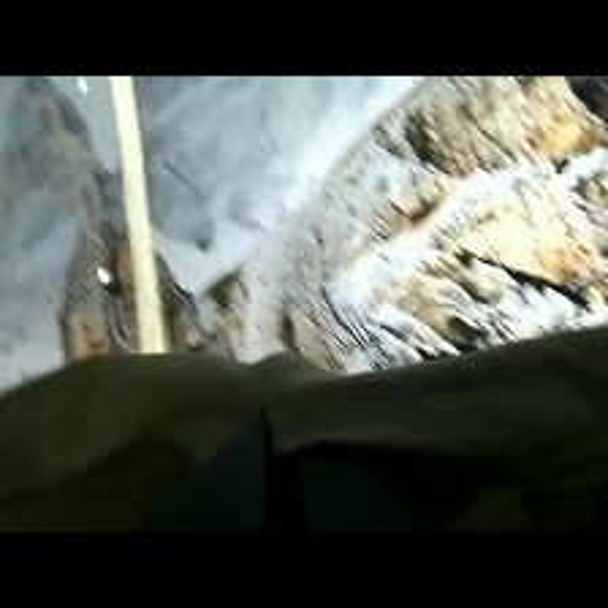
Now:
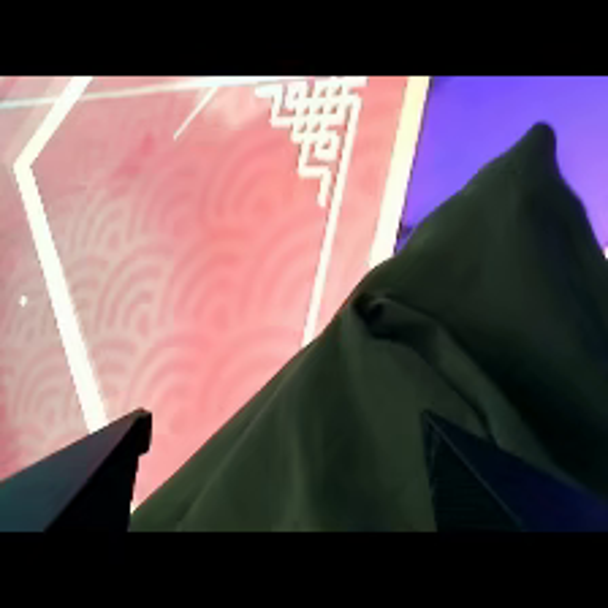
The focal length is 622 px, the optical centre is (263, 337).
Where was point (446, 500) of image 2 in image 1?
on the gripper
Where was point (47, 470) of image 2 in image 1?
on the gripper
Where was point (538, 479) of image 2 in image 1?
on the gripper
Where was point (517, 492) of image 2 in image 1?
on the gripper
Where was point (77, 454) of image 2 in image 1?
on the gripper
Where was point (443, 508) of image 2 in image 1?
on the gripper
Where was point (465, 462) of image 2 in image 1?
on the gripper
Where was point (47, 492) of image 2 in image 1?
on the gripper
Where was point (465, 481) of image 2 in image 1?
on the gripper
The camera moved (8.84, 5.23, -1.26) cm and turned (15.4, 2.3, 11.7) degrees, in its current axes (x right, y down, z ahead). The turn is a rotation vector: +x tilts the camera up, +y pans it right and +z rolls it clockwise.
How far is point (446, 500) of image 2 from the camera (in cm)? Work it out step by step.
Match in image 1: it moves with the camera, so can't triangulate
Depth by eye ≈ 17.1 cm
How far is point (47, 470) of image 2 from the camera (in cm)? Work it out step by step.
Match in image 1: it moves with the camera, so can't triangulate
Depth by eye ≈ 14.5 cm
